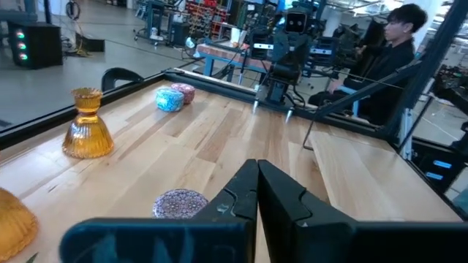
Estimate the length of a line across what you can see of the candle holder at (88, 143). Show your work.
Real span ≈ 10.3 cm
Opposite edges: (88, 88), (88, 158)
Span in the image = 158 - 88 = 70 px
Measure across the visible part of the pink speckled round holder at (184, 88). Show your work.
Real span ≈ 5.7 cm
Opposite edges: (178, 83), (192, 99)
Span in the image = √((192 - 178)² + (99 - 83)²) = 21 px
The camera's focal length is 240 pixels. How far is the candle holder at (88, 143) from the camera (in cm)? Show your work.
Depth = focal length · real span / span in the image = 240 · 10.3 / 70 = 35.3 cm
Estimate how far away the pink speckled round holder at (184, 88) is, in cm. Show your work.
Depth = focal length · real span / span in the image = 240 · 5.7 / 21 = 65.1 cm
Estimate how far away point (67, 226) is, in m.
0.248
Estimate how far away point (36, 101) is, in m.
2.214
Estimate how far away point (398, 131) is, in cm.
71.7
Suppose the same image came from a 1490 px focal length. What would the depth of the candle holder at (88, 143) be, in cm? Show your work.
Depth = focal length · real span / span in the image = 1490 · 10.3 / 70 = 219.2 cm
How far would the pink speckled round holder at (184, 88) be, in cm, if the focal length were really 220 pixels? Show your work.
Depth = focal length · real span / span in the image = 220 · 5.7 / 21 = 59.7 cm
